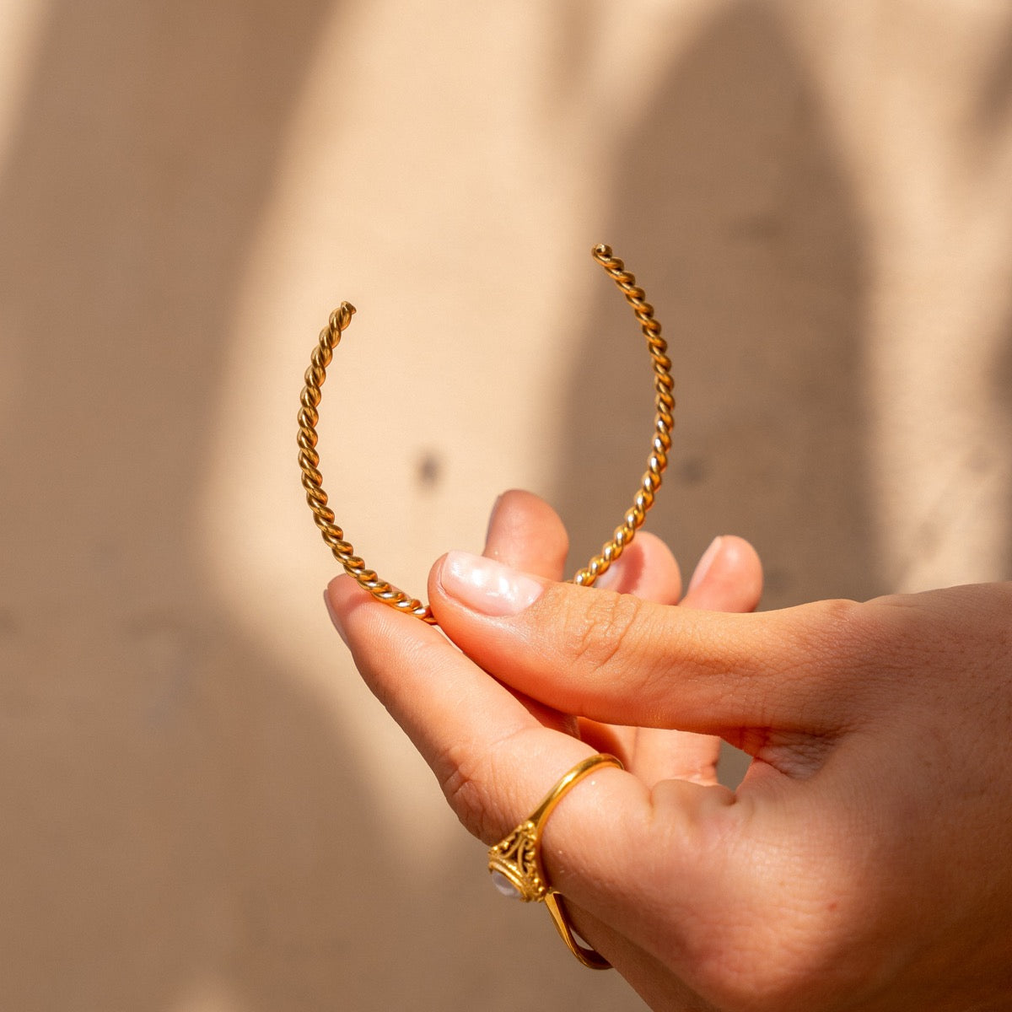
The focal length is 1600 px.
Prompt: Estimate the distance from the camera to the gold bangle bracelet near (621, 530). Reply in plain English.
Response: In this image, the depth of the gold bangle bracelet near (621, 530) is roughly 10.4 inches.

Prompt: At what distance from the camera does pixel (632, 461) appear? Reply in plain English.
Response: Along the camera's viewing axis, pixel (632, 461) is 12.5 inches out.

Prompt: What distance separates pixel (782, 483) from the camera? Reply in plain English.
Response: From where the picture was taken, pixel (782, 483) is about 12.6 inches away.

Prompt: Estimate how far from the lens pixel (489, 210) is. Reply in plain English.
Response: Measured from the camera, pixel (489, 210) is 12.4 inches away.

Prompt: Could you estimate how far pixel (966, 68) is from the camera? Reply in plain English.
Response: Looking through the camera, pixel (966, 68) is about 12.4 inches away.

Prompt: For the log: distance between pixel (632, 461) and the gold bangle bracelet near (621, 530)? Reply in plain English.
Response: Straight-line distance, pixel (632, 461) to the gold bangle bracelet near (621, 530): 2.2 inches.

